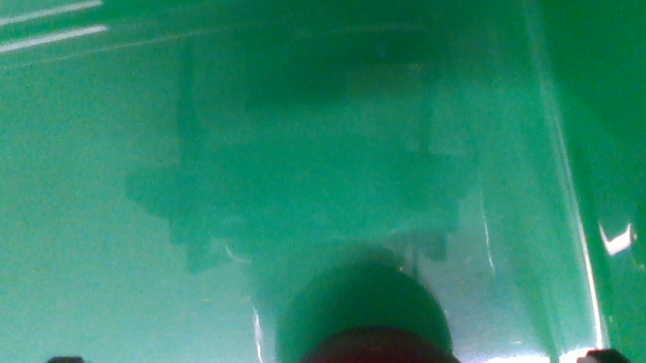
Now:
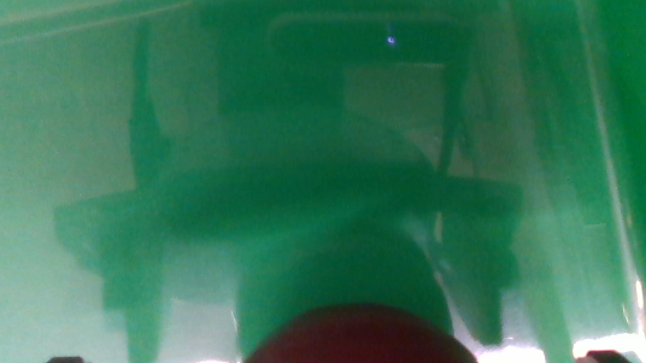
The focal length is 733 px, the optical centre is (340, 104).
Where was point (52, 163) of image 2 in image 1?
[140, 219]
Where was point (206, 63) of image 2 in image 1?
[256, 140]
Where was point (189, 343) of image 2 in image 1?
[245, 356]
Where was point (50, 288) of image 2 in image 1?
[138, 315]
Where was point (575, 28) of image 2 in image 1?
[541, 107]
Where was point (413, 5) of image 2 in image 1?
[415, 92]
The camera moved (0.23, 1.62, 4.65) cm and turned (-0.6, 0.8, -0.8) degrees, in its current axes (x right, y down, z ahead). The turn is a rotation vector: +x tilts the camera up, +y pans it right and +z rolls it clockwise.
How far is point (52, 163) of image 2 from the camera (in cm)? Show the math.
Match in image 1: (140, 219)
Lens distortion: small
Corrected for the turn = (140, 219) rotated by (0.6, -0.8, 0.8) degrees = (128, 209)
Parallax in x = 128 - 52 = 76 px
Pixels from centre = 128 - 340 = -212 px
Depth = (focal length · move right - pixels from centre · move ahead) / parallax = (733 · 0.23 - (-212) · 4.65) / 76 = (168.59 - (-985.8)) / 76 = 1154.39 / 76 = 15.2 cm
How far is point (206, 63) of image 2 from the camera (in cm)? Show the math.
Match in image 1: (256, 140)
Lens distortion: small
Corrected for the turn = (256, 140) rotated by (0.6, -0.8, 0.8) degrees = (245, 131)
Parallax in y = 131 - 63 = 68 px
Pixels from centre = 131 - 104 = 27 px
Depth = (focal length · move down - pixels from centre · move ahead) / parallax = (733 · 1.62 - 27 · 4.65) / 68 = (1187.46 - 125.55) / 68 = 1061.91 / 68 = 15.6 cm
